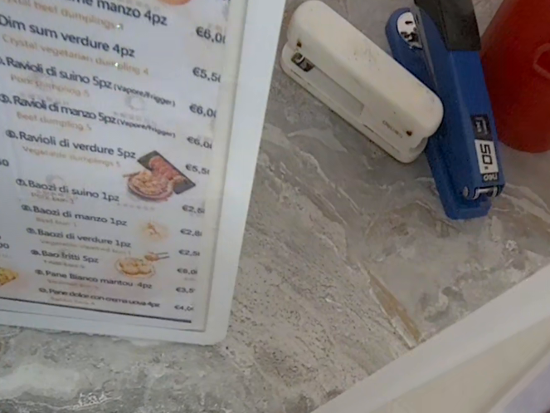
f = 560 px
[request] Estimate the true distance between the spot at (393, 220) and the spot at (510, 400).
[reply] Approx. 21.3 cm.
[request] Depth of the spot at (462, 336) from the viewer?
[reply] Approx. 14.7 cm.
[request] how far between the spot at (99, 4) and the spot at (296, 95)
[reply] Approx. 20.5 cm.
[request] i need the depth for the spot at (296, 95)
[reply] Approx. 37.3 cm.
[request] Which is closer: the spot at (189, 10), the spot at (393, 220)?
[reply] The spot at (189, 10).
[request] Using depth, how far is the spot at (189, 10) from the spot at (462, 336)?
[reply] Approx. 11.5 cm.
